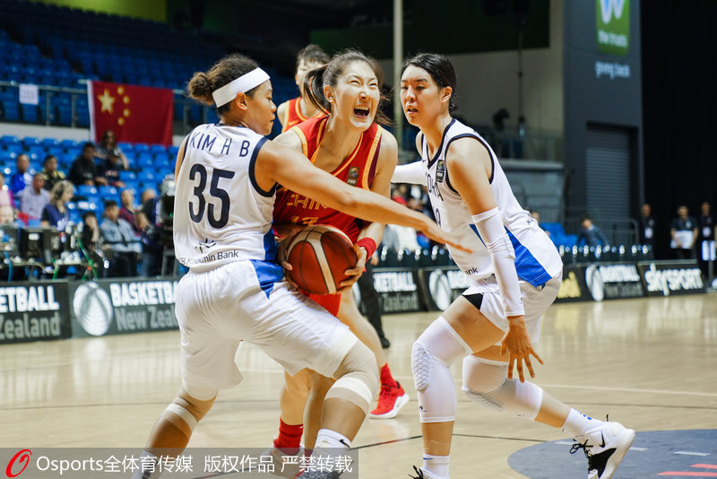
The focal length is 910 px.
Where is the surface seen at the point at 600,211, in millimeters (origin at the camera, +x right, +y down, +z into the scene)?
(6844, -797, 25766)

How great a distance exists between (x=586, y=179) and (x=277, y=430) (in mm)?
21383

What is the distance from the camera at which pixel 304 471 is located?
3.20 metres

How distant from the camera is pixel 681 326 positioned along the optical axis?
11820mm

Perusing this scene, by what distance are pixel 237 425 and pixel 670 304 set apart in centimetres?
1236

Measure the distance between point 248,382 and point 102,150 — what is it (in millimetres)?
8360

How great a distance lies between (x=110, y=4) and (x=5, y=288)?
16.6 meters

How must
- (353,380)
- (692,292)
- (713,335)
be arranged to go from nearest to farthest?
(353,380)
(713,335)
(692,292)

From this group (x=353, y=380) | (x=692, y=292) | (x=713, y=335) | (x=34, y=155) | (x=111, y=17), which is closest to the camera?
(x=353, y=380)

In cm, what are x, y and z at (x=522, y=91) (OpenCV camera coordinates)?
(453, -409, 2514)

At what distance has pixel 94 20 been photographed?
21.9 m

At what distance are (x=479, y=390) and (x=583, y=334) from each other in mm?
7278

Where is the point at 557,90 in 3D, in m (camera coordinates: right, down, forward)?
(5.34, -4.01, 24.55)

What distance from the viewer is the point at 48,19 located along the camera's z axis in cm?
2067

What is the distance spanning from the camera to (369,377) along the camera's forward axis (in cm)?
331

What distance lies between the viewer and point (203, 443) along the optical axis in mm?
4969

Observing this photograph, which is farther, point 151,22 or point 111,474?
point 151,22

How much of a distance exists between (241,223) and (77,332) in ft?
25.8

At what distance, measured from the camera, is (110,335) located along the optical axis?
35.8ft

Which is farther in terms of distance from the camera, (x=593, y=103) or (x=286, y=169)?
(x=593, y=103)

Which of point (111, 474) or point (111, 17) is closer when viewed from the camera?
point (111, 474)

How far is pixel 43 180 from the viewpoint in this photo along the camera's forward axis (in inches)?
500

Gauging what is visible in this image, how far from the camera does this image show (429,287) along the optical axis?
46.7 ft
